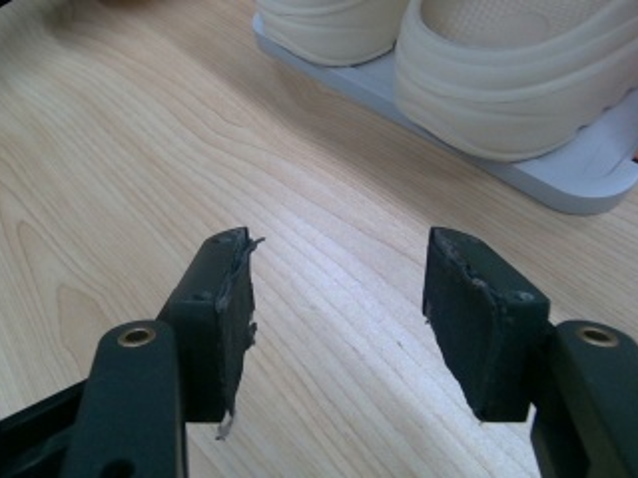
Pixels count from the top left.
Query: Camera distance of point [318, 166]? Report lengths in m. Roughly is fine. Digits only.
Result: 0.23
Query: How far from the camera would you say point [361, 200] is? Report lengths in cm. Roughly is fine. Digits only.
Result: 21
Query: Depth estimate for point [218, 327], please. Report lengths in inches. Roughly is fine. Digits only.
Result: 3
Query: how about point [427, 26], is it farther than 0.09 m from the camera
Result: yes
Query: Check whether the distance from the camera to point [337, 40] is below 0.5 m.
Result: yes
